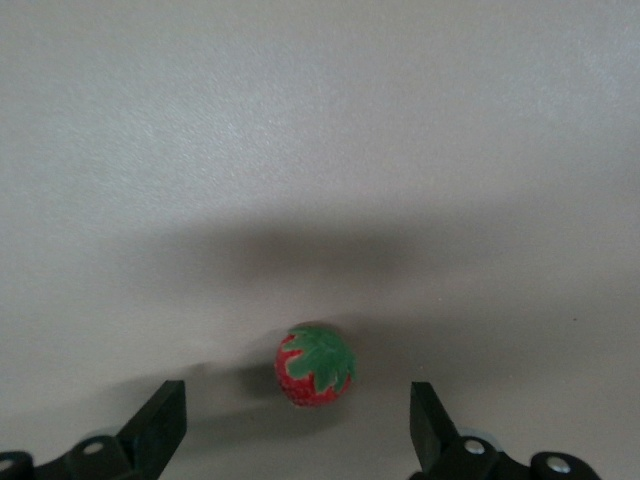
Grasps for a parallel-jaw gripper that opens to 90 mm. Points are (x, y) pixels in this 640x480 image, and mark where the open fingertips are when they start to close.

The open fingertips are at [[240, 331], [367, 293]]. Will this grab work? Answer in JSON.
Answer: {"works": false, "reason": "misses"}

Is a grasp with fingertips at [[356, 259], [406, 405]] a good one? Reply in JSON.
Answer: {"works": false, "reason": "misses"}

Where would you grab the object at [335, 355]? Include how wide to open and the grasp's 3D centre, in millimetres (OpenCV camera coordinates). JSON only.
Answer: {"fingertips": [[250, 374], [377, 343]], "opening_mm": 53, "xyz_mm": [-3, 47, 157]}

